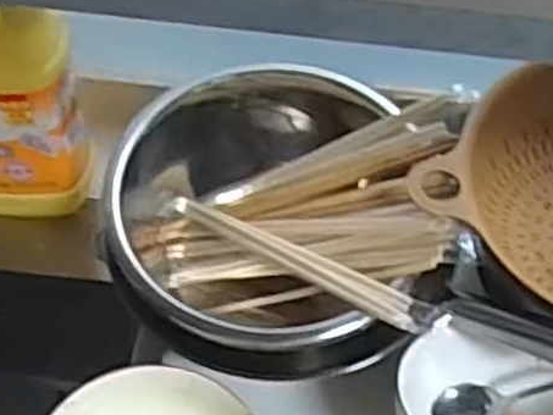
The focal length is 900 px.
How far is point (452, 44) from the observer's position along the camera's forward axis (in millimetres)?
259

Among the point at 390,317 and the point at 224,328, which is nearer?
the point at 390,317

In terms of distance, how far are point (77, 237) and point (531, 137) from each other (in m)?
0.366

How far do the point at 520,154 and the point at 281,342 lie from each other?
0.803 feet

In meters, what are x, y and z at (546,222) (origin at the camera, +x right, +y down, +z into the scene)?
(0.206, 0.012, 0.677)

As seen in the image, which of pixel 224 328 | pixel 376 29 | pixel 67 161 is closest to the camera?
pixel 376 29

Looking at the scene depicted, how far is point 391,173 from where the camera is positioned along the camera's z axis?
2.138ft

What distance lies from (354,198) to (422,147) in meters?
0.062

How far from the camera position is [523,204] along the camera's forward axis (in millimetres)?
682

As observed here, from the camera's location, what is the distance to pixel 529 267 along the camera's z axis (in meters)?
0.658

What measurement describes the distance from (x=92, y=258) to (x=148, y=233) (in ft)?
0.179

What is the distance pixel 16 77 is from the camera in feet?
2.007

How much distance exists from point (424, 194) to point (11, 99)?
288mm

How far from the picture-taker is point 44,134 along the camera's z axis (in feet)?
2.112

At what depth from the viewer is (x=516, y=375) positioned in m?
0.621

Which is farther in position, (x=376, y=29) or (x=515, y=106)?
(x=515, y=106)

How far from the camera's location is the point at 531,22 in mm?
254

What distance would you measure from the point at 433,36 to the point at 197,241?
1.492 feet

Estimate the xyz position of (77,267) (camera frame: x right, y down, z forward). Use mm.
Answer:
(-158, 48, 713)

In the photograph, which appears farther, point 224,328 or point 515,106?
point 515,106

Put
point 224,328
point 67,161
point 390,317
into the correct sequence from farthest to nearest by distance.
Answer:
point 67,161, point 224,328, point 390,317

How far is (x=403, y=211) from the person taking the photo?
608 mm

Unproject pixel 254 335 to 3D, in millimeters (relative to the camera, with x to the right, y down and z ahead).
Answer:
(-15, 89, 622)
